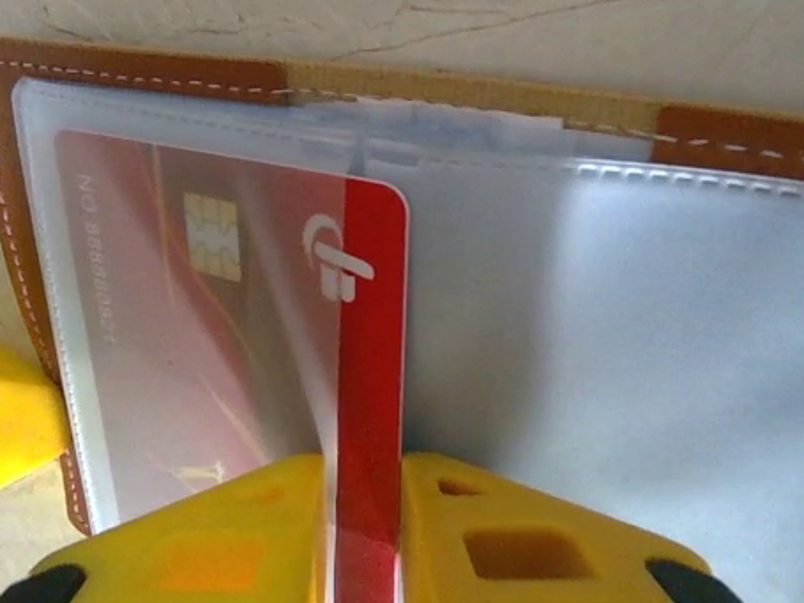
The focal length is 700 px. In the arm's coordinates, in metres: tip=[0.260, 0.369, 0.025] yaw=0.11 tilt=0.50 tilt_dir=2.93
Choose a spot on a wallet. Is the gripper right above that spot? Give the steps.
Wallet: pixel (665, 306)
Where the gripper would land: (364, 487)
Offset right in the image ≈ 0.034 m
Offset up in the image ≈ 0.031 m
Image right, in the arm's axes = (cos(yaw), sin(yaw)) = (cos(0.11), sin(0.11)) = (0.994, 0.110)
Image up, in the arm's axes = (-sin(yaw), cos(yaw)) = (-0.110, 0.994)
Move = offset right × image right + offset up × image up = 0.034 × (0.994, 0.110) + 0.031 × (-0.110, 0.994) = (0.030, 0.035) m
Goal = tip + move = (0.260, 0.369) + (0.030, 0.035) = (0.290, 0.404) m
Length of the move = √(0.030² + 0.035²) = 0.046 m
Lined up (within 0.02 m)? 0.046 ≥ 0.02, so no
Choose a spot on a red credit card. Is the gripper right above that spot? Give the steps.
Red credit card: pixel (241, 282)
Where the gripper would land: (364, 487)
Offset right in the image ≈ -0.018 m
Offset up in the image ≈ 0.026 m
Image right, in the arm's axes = (cos(yaw), sin(yaw)) = (cos(0.11), sin(0.11)) = (0.994, 0.110)
Image up, in the arm's axes = (-sin(yaw), cos(yaw)) = (-0.110, 0.994)
Move = offset right × image right + offset up × image up = -0.018 × (0.994, 0.110) + 0.026 × (-0.110, 0.994) = (-0.021, 0.024) m
Goal = tip + move = (0.260, 0.369) + (-0.021, 0.024) = (0.239, 0.393) m
Length of the move = √((-0.021)² + 0.024²) = 0.032 m
Lined up (within 0.02 m)? 0.032 ≥ 0.02, so no
